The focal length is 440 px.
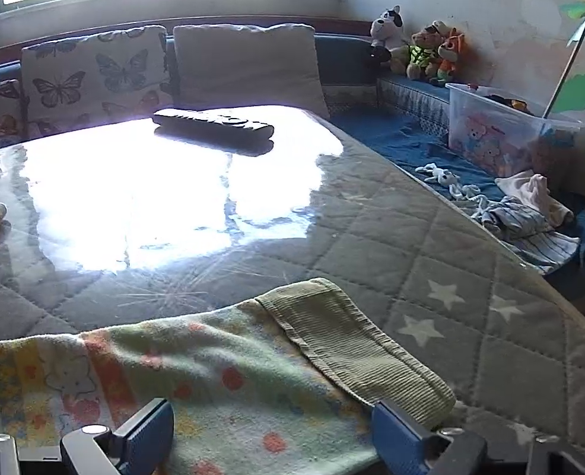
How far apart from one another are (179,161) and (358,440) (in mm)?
337

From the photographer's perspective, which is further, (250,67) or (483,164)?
(250,67)

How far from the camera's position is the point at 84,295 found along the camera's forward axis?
9.04 inches

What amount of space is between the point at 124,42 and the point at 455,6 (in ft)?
4.477

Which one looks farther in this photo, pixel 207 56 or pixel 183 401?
pixel 207 56

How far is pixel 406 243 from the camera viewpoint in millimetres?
300

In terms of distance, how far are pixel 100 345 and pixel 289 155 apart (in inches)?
12.11

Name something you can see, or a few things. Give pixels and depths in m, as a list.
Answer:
- black remote [214,122]: 0.484 m

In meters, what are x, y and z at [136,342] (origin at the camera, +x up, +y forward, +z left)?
(-0.045, 0.183, 0.069)

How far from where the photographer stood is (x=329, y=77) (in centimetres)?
190.2

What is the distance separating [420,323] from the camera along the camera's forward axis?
0.227 metres

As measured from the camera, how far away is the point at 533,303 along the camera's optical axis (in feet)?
0.804

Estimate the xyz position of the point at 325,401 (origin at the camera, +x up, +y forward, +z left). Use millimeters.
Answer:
(-65, 166, -13)

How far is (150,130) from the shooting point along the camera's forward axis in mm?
526

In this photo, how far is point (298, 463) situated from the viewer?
5.56 inches

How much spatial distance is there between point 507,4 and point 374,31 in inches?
29.51

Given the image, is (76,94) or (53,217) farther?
(76,94)

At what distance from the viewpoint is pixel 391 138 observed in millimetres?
1574
